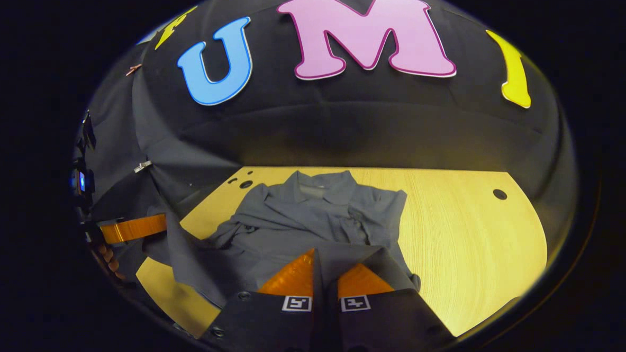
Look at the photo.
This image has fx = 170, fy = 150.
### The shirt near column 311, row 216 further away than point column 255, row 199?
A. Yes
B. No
B

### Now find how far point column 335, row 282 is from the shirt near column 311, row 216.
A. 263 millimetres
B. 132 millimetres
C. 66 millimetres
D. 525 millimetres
A

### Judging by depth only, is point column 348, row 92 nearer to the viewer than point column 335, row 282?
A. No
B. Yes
A

